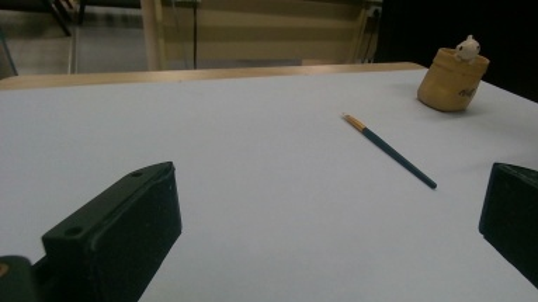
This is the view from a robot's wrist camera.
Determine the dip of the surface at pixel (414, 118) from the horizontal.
0°
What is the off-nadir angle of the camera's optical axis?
57°
